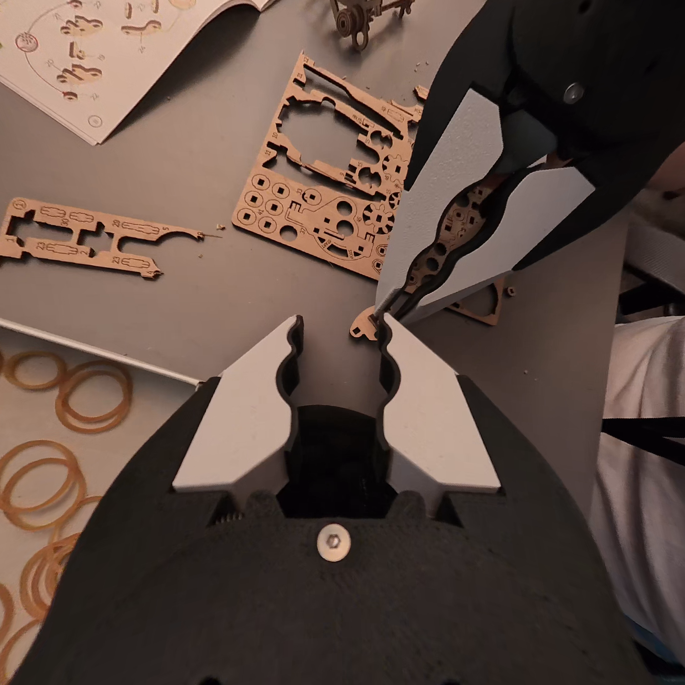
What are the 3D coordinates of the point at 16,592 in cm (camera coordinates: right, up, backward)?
(-12.8, -9.8, -11.2)

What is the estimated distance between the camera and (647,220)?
1.319m

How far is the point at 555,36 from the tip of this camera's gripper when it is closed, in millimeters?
128

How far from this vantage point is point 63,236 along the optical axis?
14.1cm

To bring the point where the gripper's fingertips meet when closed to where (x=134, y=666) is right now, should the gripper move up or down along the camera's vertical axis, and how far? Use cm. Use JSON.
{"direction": "down", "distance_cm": 5.7}

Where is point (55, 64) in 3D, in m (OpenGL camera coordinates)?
(-0.150, 0.145, -0.150)

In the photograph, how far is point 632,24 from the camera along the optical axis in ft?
0.306

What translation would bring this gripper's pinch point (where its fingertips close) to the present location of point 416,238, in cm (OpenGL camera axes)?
(3.5, 3.4, 1.9)

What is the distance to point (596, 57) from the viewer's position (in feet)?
0.321

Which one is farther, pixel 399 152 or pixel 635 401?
pixel 635 401

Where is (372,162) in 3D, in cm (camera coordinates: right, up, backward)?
(2.1, 12.3, -19.6)

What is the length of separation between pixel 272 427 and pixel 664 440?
0.304 m

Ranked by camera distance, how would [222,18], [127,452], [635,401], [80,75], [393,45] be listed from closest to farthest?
1. [127,452]
2. [80,75]
3. [222,18]
4. [393,45]
5. [635,401]

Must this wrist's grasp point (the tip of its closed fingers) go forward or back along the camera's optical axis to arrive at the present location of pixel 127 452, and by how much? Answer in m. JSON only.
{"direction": "back", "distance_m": 0.023}

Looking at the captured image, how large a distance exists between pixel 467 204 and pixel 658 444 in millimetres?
235

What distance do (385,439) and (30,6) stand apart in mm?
274

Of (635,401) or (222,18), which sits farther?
(635,401)

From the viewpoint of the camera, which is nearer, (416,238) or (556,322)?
(416,238)

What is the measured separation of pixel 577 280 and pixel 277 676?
0.933 ft

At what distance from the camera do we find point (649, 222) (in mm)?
1317

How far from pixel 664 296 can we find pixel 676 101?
546mm

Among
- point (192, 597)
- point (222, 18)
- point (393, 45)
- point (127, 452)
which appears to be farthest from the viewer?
point (393, 45)

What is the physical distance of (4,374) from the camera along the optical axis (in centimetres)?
12.3

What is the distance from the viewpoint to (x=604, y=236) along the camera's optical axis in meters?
0.243

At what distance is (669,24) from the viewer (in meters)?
0.092

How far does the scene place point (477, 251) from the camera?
13.1cm

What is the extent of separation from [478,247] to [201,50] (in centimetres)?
20.8
